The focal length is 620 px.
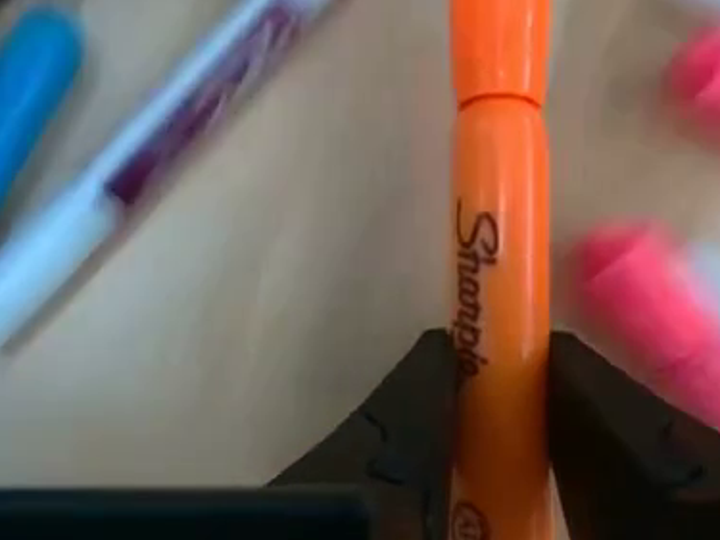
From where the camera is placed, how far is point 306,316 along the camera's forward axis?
0.378 ft

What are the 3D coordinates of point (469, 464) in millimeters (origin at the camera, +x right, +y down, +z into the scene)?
(17, 29, 92)

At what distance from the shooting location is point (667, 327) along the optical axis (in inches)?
4.27

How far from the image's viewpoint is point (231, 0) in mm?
120

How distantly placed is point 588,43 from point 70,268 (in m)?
0.11

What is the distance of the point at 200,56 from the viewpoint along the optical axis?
110 millimetres

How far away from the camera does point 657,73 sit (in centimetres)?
13.1

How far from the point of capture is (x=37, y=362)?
0.357ft

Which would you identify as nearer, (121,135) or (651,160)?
(121,135)

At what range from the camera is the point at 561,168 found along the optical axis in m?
0.12

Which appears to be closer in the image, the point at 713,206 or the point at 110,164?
the point at 110,164

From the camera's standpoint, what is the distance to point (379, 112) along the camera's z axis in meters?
0.12

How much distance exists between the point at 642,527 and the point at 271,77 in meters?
0.10

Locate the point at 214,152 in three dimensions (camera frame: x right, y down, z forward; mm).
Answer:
(-26, -21, 116)

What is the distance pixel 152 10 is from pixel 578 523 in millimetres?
111

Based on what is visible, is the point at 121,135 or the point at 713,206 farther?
the point at 713,206

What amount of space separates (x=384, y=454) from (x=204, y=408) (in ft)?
0.18

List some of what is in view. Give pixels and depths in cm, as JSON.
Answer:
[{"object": "orange Sharpie highlighter", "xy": [498, 233], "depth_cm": 9.5}, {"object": "cap", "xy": [498, 20], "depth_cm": 9.8}]
